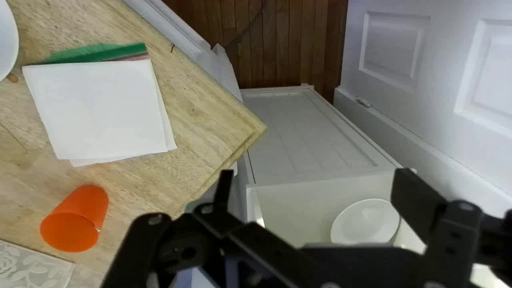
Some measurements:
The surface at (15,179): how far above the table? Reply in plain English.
Relative to the table, the height of the surface at (15,179) is 0.000 m.
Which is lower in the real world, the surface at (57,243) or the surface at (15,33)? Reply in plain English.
The one that's lower is the surface at (15,33).
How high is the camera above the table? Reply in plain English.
The camera is 0.442 m above the table.
